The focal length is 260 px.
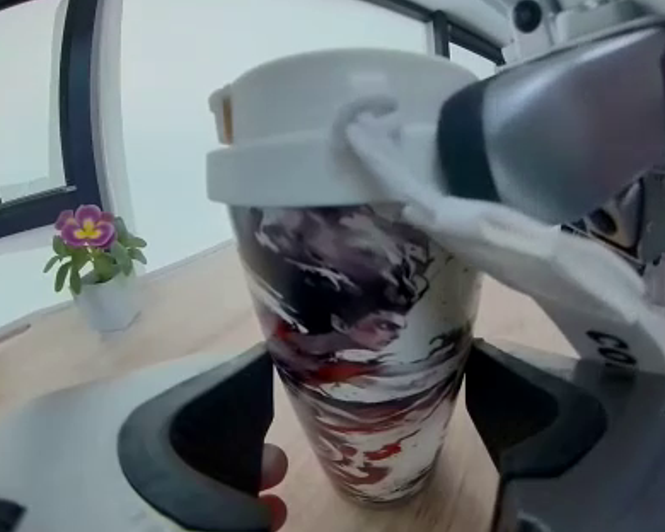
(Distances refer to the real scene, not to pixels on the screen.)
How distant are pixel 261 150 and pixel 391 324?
59 mm

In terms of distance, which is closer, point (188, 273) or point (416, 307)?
point (416, 307)

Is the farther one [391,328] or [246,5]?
[246,5]

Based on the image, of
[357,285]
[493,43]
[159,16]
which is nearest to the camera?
[357,285]

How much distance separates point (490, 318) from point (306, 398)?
0.23m

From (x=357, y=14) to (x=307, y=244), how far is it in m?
1.41

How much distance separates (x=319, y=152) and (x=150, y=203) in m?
1.01

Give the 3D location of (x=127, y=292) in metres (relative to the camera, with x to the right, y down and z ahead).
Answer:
(-0.250, 0.040, 0.279)

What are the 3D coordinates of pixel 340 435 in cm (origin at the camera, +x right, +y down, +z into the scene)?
(0.2, 7.4, 10.5)

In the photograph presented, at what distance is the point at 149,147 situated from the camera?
74.2 centimetres

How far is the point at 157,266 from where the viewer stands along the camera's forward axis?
890 mm

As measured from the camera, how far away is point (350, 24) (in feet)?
2.83

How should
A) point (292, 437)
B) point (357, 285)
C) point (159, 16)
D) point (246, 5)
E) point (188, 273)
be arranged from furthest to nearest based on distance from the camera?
point (246, 5) > point (159, 16) > point (188, 273) > point (292, 437) > point (357, 285)

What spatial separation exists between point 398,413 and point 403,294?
0.06 m

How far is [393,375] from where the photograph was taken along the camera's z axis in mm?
82

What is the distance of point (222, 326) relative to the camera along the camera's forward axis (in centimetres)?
29.1

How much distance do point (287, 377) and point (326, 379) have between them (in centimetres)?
2.2

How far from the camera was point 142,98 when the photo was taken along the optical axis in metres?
0.67

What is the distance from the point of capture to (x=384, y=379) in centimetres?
8.3

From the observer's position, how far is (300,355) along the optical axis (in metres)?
0.09

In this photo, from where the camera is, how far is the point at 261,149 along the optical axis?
0.197 ft

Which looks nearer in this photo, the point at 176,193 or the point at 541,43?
the point at 541,43

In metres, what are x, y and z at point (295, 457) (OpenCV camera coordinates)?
(-0.026, 0.126, 0.154)
